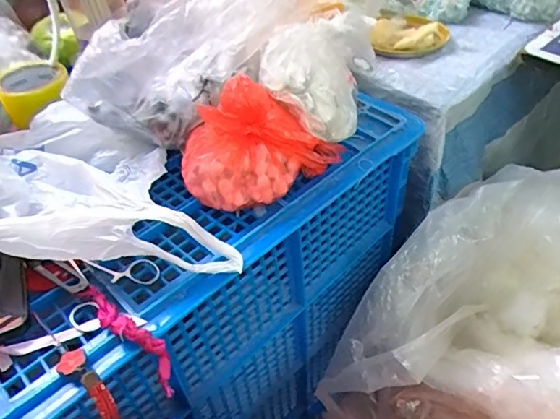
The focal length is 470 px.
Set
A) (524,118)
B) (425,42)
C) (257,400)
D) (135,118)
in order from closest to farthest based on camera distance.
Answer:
1. (135,118)
2. (257,400)
3. (425,42)
4. (524,118)

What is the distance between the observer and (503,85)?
2.283 feet

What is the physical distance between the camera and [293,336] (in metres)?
0.624

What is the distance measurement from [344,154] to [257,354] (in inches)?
10.20

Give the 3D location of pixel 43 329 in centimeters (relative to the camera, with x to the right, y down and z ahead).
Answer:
(-20.5, 10.5, 41.1)

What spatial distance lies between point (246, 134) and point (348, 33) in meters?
0.174

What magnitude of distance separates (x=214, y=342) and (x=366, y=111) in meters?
0.341

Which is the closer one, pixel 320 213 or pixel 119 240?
pixel 119 240

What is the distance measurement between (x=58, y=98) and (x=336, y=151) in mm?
344

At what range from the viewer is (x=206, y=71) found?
519 mm

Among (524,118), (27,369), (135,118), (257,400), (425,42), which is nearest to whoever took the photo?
(27,369)

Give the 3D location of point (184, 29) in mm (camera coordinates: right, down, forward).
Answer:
(-92, -173, 456)

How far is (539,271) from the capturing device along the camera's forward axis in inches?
26.88

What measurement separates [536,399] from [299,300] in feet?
0.914

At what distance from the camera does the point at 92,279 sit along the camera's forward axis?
17.74 inches

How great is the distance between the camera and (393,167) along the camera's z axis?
60.8 centimetres

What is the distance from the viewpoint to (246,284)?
497 millimetres

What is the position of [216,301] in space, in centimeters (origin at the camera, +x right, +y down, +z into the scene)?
(-6.3, 9.2, 47.2)

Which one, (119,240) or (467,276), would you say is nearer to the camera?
(119,240)

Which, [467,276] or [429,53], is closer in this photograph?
[467,276]

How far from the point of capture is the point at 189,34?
46.8 cm

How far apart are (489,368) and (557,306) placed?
0.217 meters

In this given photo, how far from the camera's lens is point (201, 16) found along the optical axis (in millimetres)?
462
